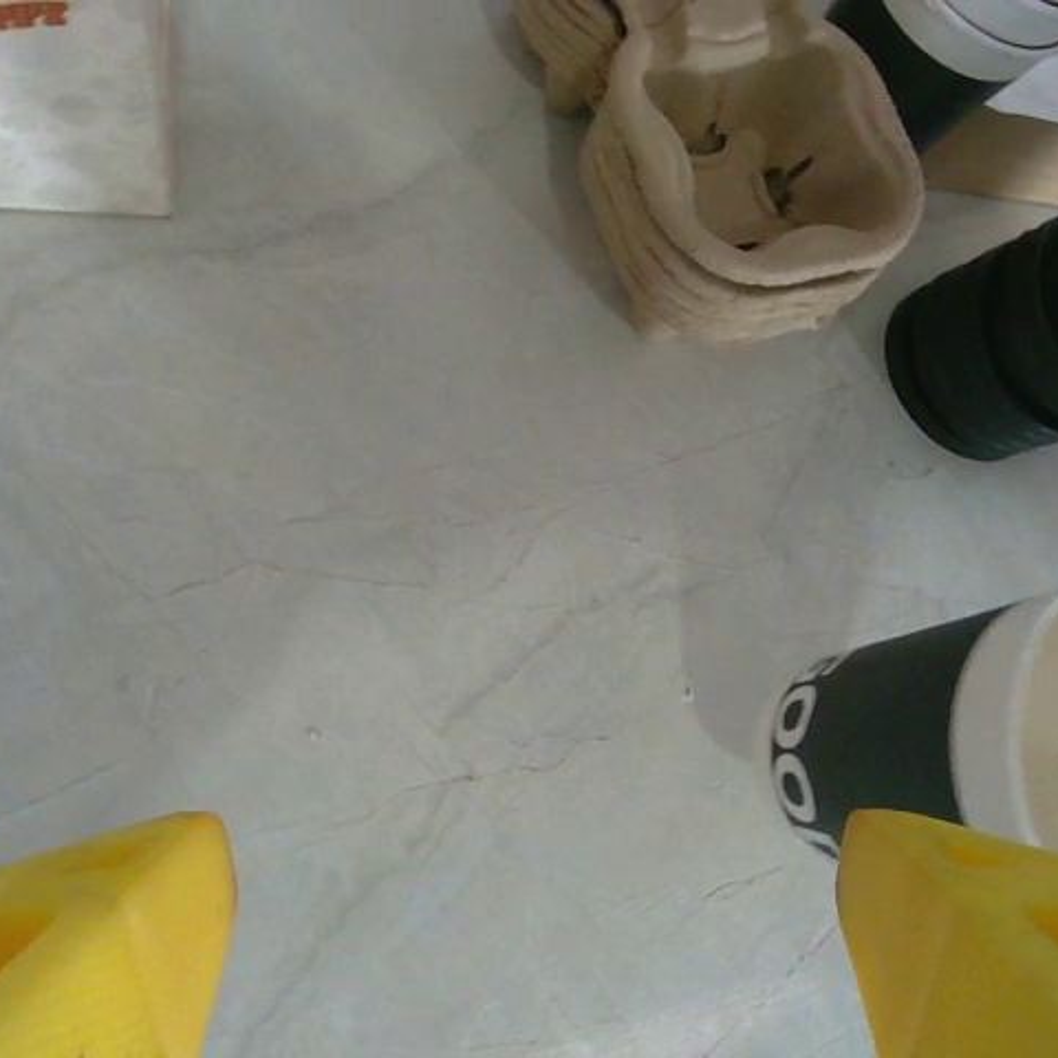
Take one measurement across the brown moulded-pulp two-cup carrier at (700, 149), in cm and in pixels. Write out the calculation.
Real size: about 11.3 cm
Edges: (589, 193), (881, 80)
Size in pixels = sqrt((881 - 589)^2 + (193 - 80)^2) = 313 px
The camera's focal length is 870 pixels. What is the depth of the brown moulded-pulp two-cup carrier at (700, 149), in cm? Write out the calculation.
Distance = focal length * real size / size in pixels = 870 * 11.3 / 313 = 31.4 cm
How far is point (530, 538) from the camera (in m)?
0.322
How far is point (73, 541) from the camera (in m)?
0.276
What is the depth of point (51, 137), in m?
0.265
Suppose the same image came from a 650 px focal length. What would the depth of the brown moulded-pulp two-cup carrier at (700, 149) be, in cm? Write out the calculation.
Distance = focal length * real size / size in pixels = 650 * 11.3 / 313 = 23.5 cm
